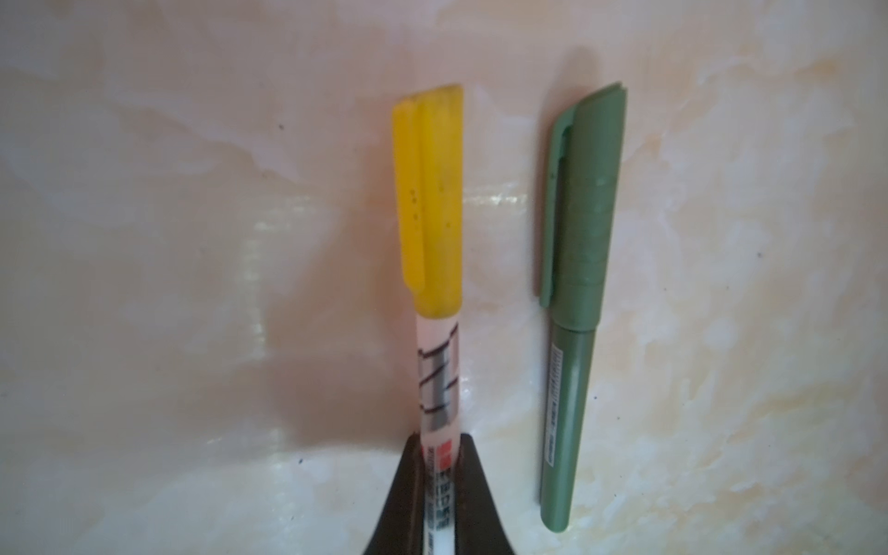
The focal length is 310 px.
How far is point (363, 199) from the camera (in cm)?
7.5
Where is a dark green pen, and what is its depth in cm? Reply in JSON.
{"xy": [587, 133], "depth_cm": 7.3}
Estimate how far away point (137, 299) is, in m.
0.070
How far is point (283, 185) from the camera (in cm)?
7.1
